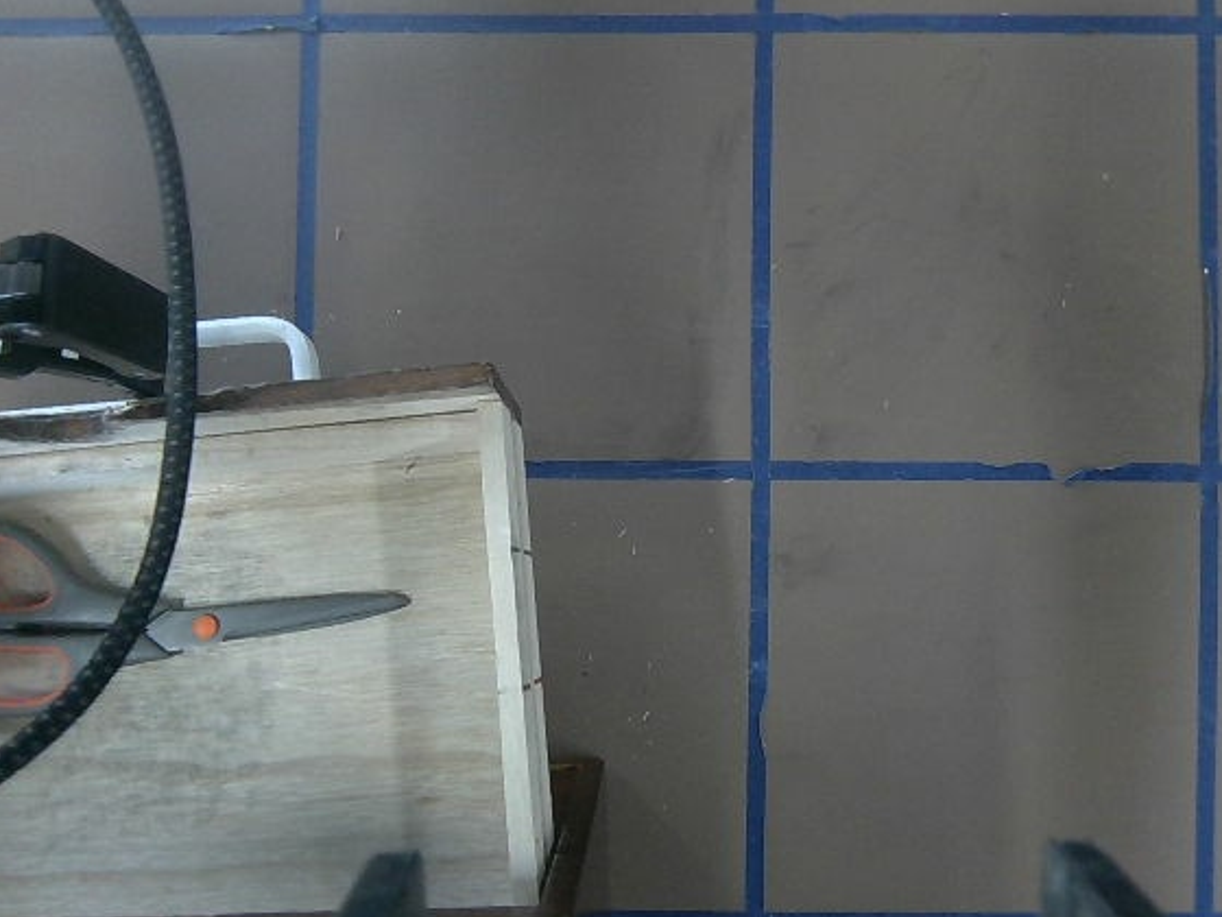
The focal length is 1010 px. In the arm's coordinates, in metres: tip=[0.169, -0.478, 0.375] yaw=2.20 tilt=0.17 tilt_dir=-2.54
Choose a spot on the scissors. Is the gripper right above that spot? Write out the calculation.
Scissors: at (46, 616)
Where the gripper would land: (677, 664)
Error right in the picture: about -0.259 m
Error up in the picture: about 0.035 m
Picture right, in the arm's axes = (cos(yaw), sin(yaw)) = (cos(2.20), sin(2.20)) = (-0.589, 0.808)
Picture up, in the arm's axes = (-sin(yaw), cos(yaw)) = (-0.808, -0.589)
Move = error right * picture right + error up * picture up = -0.259 * (-0.589, 0.808) + 0.035 * (-0.808, -0.589) = (0.124, -0.230) m
Target = tip + move = (0.169, -0.478) + (0.124, -0.230) = (0.293, -0.708) m
Length of the move = sqrt(0.124^2 + (-0.230)^2) = 0.261 m
Lined up (within 0.02 m)? 0.261 >= 0.02, so no
